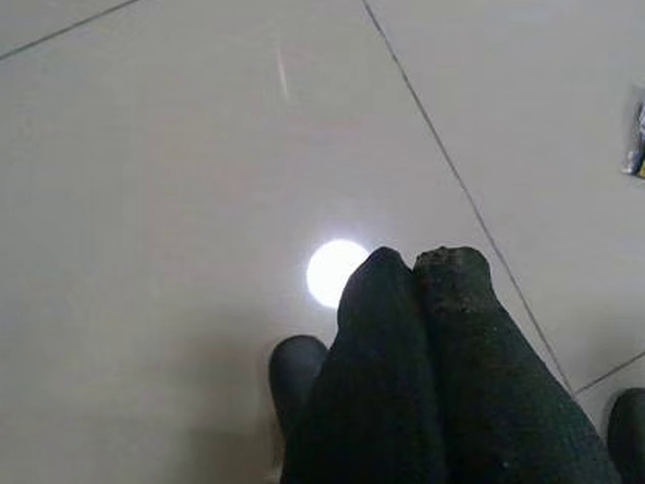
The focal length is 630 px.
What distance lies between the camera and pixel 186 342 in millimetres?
620

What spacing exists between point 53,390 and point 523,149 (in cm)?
53.0

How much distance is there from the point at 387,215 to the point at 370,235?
2.7 centimetres

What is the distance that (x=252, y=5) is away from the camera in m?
0.652

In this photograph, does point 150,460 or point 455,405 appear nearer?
point 455,405

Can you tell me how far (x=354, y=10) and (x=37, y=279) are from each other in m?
0.419

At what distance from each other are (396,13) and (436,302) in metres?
0.639

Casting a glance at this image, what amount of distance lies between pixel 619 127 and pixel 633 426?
1.036ft

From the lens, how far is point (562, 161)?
2.155ft

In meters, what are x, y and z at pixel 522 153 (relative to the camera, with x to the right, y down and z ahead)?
(0.213, -0.095, 0.655)

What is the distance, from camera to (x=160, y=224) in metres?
0.629

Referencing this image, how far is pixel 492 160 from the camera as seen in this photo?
2.142 feet

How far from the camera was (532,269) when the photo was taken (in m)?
0.645

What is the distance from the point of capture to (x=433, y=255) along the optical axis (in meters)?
0.092

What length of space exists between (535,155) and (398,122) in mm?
153

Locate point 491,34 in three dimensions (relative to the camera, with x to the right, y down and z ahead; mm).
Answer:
(183, -225, 664)

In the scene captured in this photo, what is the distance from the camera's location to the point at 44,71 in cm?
63.7

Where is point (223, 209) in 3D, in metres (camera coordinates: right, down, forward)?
(-0.098, -0.033, 0.633)

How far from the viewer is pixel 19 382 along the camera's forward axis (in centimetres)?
61.1

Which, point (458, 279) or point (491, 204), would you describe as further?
point (491, 204)
